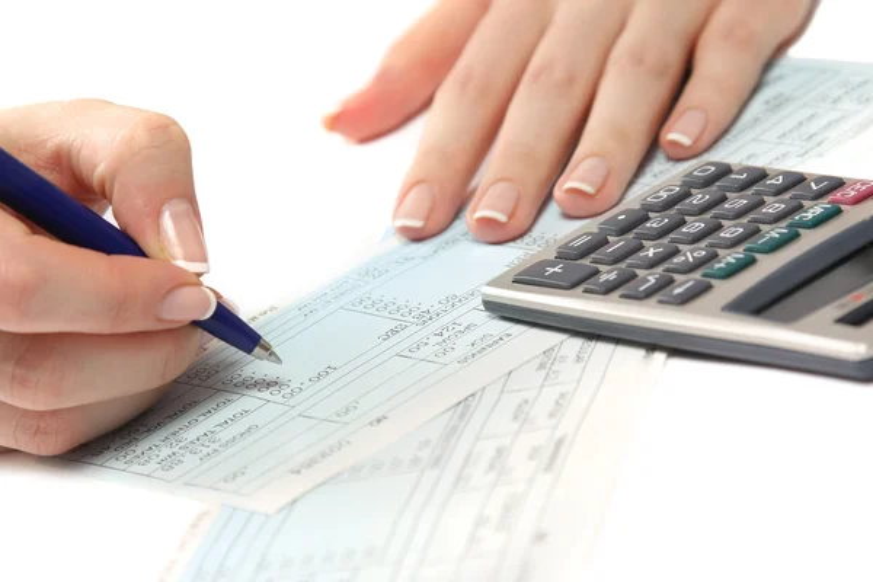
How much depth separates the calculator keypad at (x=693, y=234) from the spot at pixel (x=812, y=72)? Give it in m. 0.105 metres behind.
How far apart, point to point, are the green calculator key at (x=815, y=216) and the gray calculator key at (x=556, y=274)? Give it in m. About 0.055 metres apart.
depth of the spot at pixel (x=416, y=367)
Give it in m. About 0.363 metres.
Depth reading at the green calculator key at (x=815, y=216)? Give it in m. The depth is 0.366 metres.
